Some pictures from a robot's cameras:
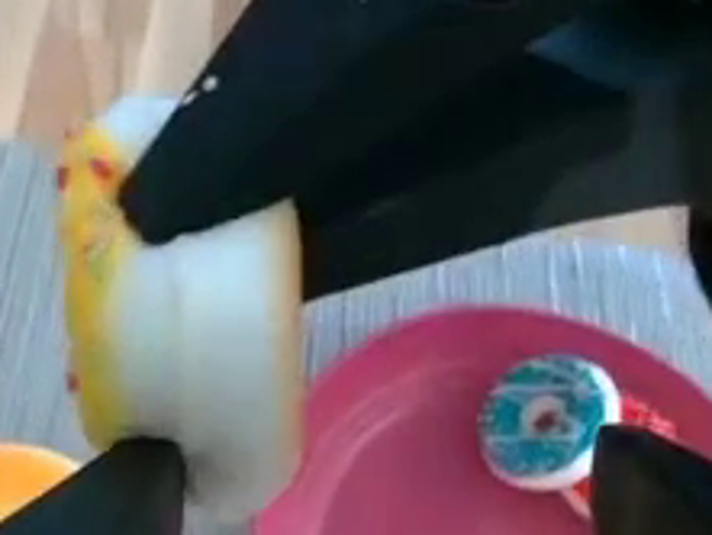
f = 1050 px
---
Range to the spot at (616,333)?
16.5 inches
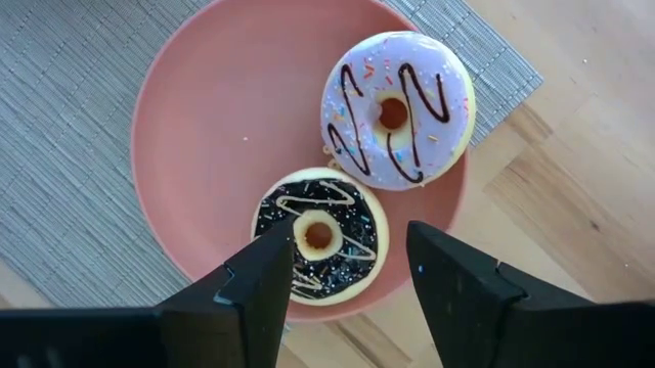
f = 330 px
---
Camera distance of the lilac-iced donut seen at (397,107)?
6.5 inches
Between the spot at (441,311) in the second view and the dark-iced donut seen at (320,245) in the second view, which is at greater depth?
The dark-iced donut seen at (320,245) in the second view
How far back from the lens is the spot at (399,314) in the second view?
9.0 inches
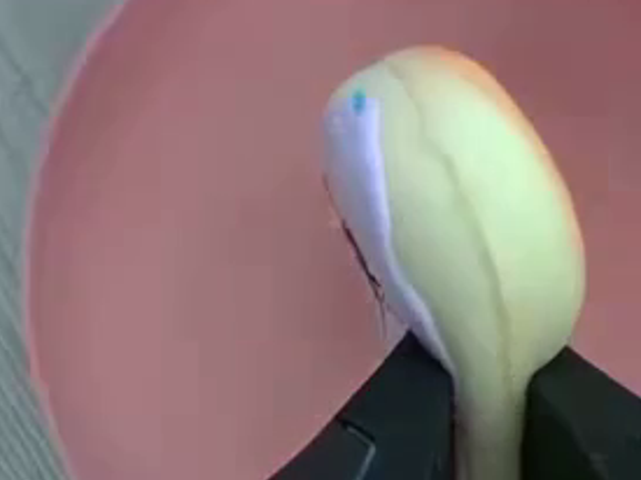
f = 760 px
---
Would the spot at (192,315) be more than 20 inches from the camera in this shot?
No
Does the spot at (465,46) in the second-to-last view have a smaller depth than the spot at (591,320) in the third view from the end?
Yes
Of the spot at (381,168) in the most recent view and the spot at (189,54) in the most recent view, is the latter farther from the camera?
Yes
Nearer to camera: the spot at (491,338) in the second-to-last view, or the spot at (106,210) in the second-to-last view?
The spot at (491,338) in the second-to-last view
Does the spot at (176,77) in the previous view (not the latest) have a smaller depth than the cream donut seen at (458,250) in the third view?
No
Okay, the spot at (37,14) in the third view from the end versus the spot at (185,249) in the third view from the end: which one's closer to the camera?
The spot at (185,249) in the third view from the end
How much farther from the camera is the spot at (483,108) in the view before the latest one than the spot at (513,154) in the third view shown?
4.6 inches
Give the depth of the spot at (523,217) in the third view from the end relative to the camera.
4.2 inches
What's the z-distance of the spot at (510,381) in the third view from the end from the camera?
14.5 inches
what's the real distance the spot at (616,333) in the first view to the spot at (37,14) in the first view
10.6 inches
